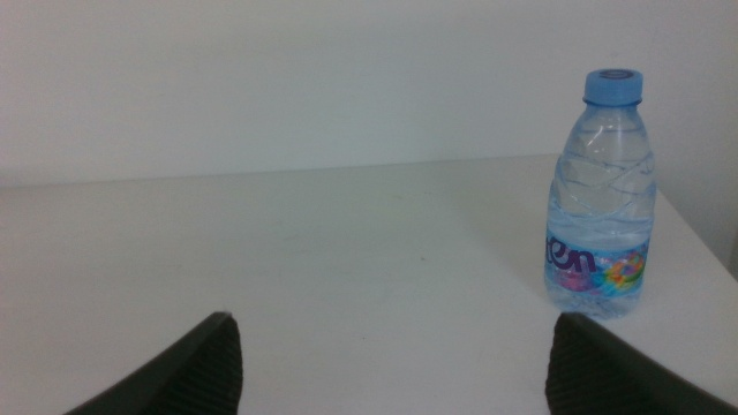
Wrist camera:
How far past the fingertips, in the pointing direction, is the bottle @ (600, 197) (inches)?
7.9 inches.

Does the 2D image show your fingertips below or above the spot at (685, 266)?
Below.

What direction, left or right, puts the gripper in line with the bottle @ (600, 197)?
Right.

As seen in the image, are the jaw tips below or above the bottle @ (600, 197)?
Below.

